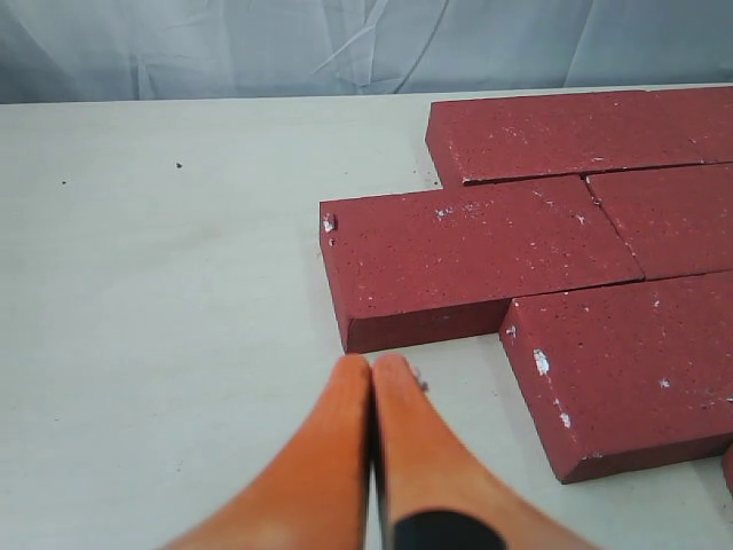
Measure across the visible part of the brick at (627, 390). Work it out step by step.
Physical span ≈ 12.7 cm
Endpoints: (614, 287), (637, 469)
Span in the image = √((637 − 614)² + (469 − 287)²) = 183 px
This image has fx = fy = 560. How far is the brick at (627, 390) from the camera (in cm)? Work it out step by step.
Depth = focal length × physical span ÷ span in the image = 560 × 12.7 ÷ 183 = 38.9 cm
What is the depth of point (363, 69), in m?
0.658
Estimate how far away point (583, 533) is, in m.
0.363
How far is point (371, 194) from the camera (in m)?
0.552
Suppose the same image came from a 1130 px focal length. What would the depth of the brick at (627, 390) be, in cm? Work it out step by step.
Depth = focal length × physical span ÷ span in the image = 1130 × 12.7 ÷ 183 = 78.4 cm
